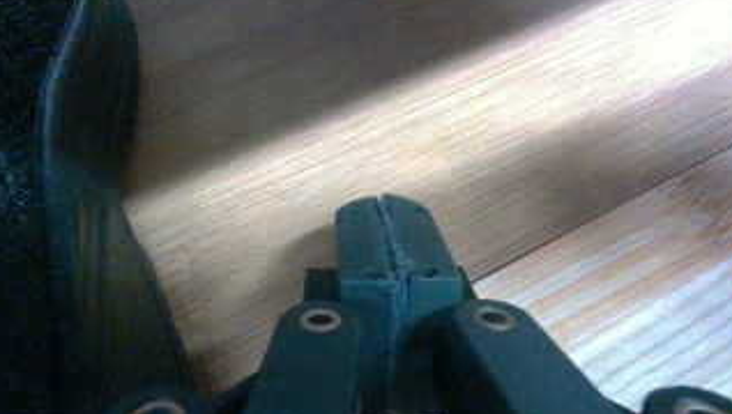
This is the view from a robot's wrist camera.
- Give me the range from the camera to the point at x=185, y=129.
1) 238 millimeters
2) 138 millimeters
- 2) 138 millimeters
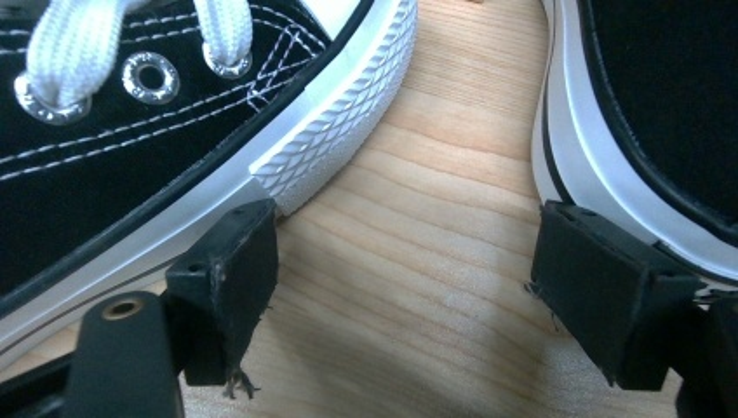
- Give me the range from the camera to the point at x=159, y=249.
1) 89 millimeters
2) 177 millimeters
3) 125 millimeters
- 1) 89 millimeters
